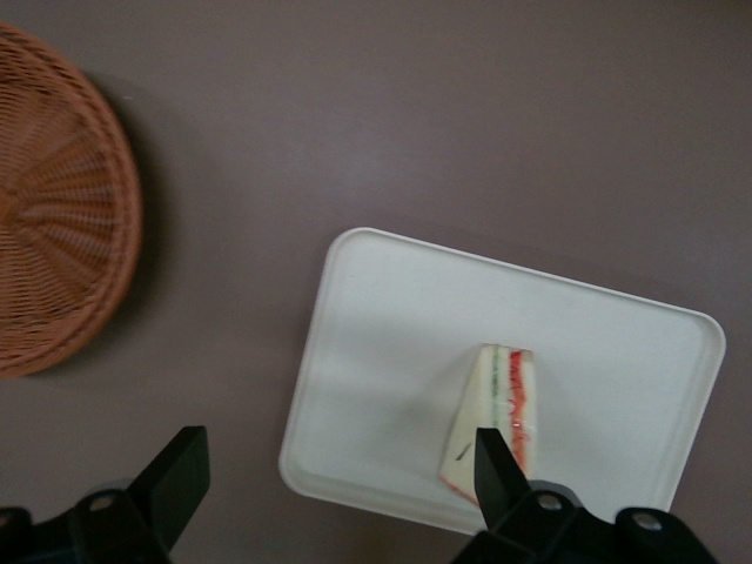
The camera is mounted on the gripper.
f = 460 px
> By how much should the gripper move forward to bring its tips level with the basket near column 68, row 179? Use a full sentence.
Looking down the gripper's axis, the fingertips are behind the basket near column 68, row 179 by 26.1 centimeters.
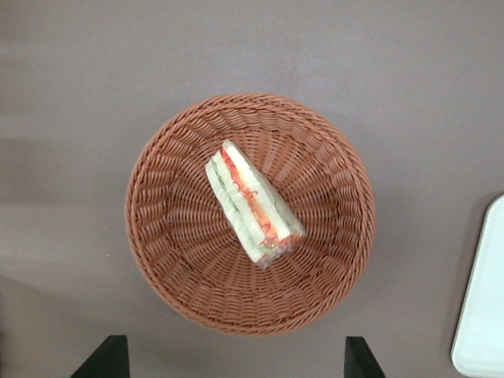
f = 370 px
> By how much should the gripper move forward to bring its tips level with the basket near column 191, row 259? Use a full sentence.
Looking down the gripper's axis, the fingertips are behind the basket near column 191, row 259 by 32.5 centimeters.
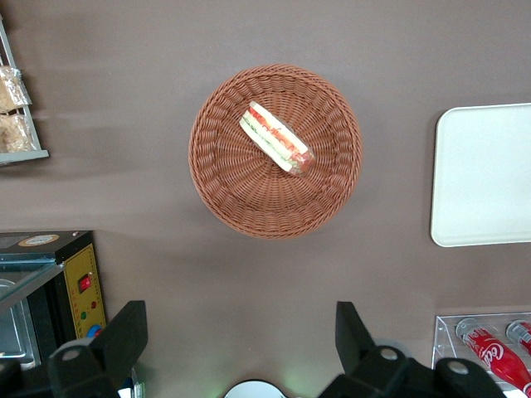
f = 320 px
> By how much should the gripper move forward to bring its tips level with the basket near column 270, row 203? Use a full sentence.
Looking down the gripper's axis, the fingertips are behind the basket near column 270, row 203 by 44.5 centimeters.
